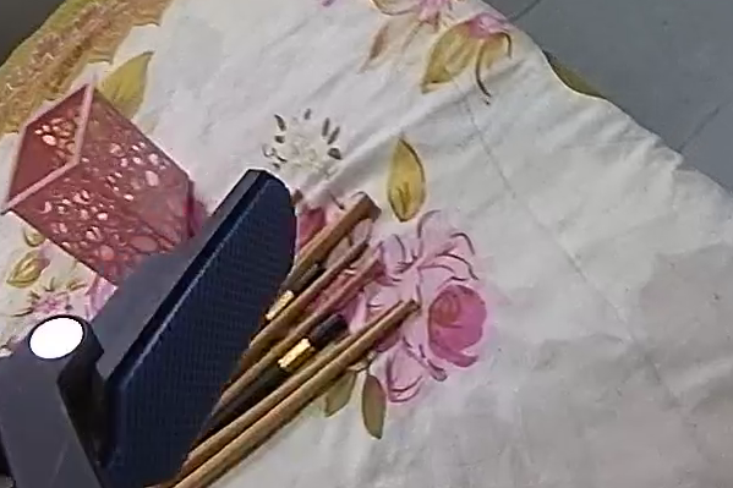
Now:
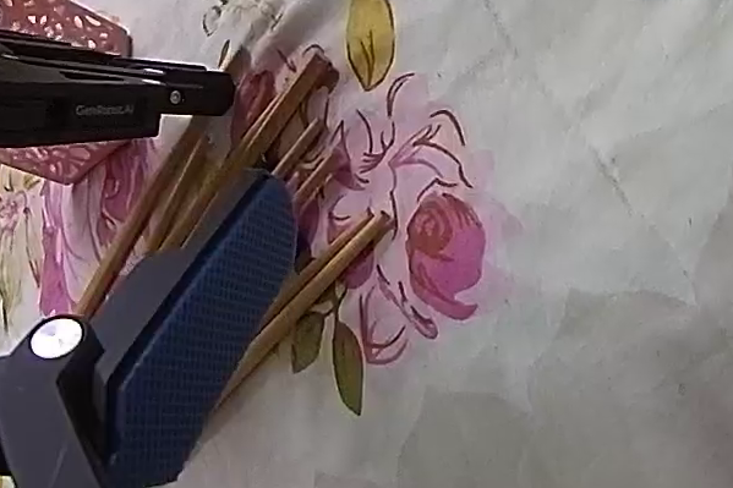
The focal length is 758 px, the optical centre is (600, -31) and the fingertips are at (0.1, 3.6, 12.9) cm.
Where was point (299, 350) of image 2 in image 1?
[333, 398]
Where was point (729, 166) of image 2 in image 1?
[653, 256]
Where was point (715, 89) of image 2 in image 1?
[645, 211]
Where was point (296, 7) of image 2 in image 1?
[347, 166]
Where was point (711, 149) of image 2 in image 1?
[642, 246]
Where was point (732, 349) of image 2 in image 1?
[653, 365]
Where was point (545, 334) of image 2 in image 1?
[526, 369]
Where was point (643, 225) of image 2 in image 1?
[596, 294]
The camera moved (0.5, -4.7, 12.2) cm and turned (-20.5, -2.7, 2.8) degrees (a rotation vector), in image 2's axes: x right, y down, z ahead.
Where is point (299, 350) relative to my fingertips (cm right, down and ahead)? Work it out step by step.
Same point in image 1: (333, 398)
Lens distortion: too large to triangulate
Depth ≈ 22.4 cm
Right of the camera ≈ -10.5 cm
Down from the camera ≈ 13.3 cm
From the fingertips = (right, down, depth) - fingertips = (-10.5, 13.3, 22.4) - (0.1, 3.6, 12.9) = (-10.6, 9.7, 9.5) cm
Between the fingers? no
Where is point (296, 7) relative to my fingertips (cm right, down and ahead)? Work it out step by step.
Same point in image 1: (347, 166)
Lens distortion: too large to triangulate
Depth ≈ 28.6 cm
Right of the camera ≈ -12.2 cm
Down from the camera ≈ 1.5 cm
From the fingertips = (right, down, depth) - fingertips = (-12.2, 1.5, 28.6) - (0.1, 3.6, 12.9) = (-12.3, -2.1, 15.7) cm
Between the fingers? no
